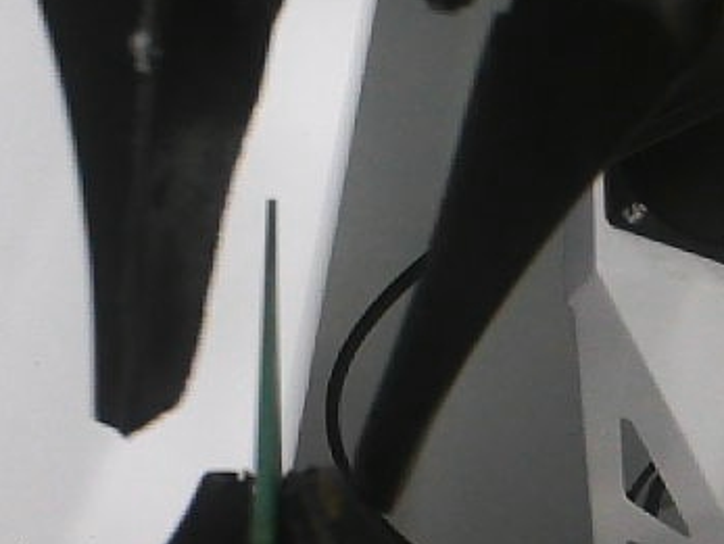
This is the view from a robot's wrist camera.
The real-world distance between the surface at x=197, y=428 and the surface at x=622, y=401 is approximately 20 centimeters.
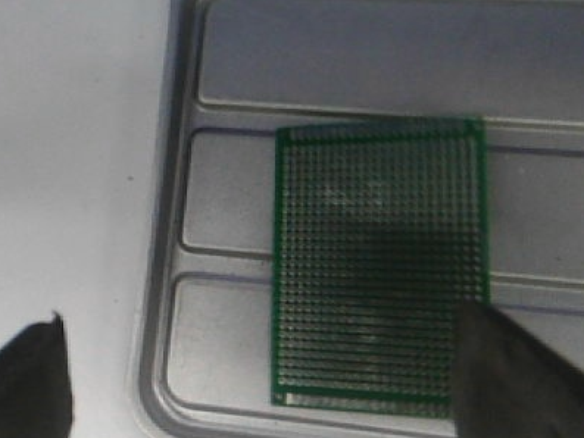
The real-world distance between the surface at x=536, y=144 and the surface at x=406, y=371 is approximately 8 centimeters.
